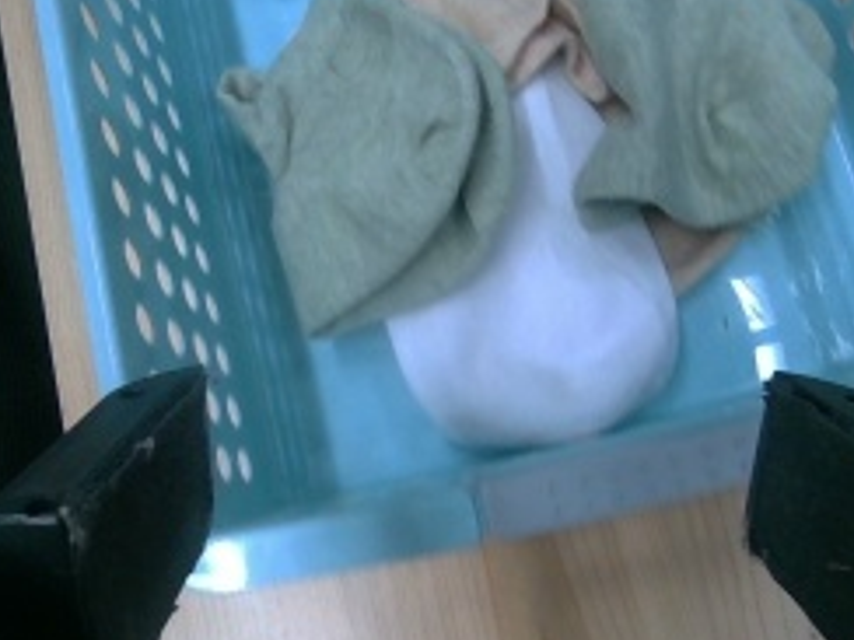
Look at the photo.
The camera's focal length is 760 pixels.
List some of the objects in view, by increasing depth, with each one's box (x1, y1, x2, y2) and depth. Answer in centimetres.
1. white garment: [388, 70, 679, 448]; 20.3 cm
2. beige sock: [644, 210, 746, 297]; 21.4 cm

